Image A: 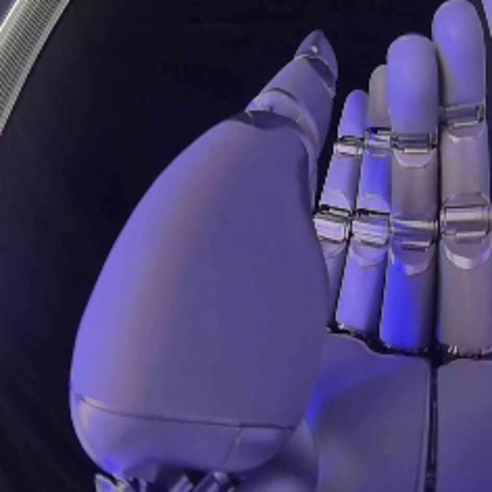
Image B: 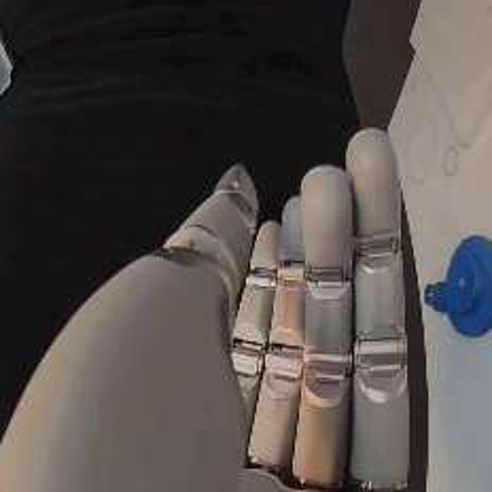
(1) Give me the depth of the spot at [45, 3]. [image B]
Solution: 1152 mm
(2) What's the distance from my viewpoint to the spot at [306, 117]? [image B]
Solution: 915 mm
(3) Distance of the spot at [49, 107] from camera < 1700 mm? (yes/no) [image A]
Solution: yes
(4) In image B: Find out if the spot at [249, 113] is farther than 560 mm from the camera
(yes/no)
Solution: yes
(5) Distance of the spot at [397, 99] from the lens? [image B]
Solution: 358 mm
